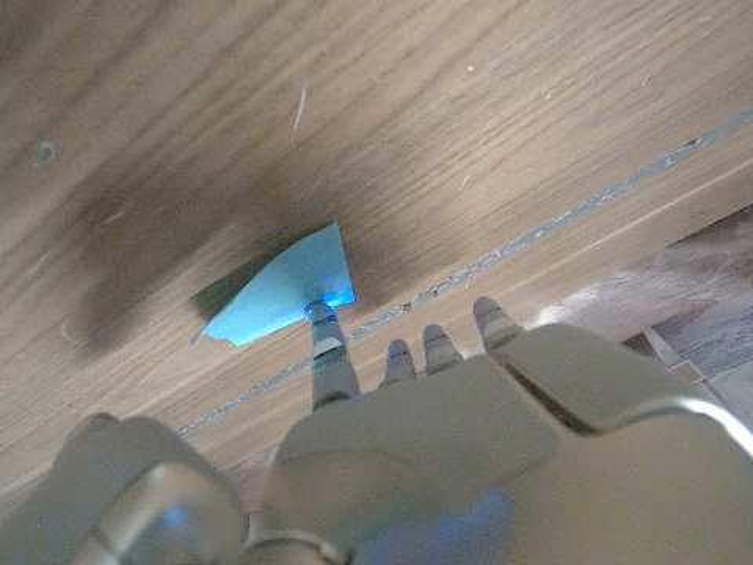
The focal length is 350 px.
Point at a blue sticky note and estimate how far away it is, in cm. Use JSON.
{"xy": [306, 275], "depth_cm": 16.9}
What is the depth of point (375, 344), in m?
0.309
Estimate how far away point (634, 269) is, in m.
0.460
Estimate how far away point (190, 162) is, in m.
0.101
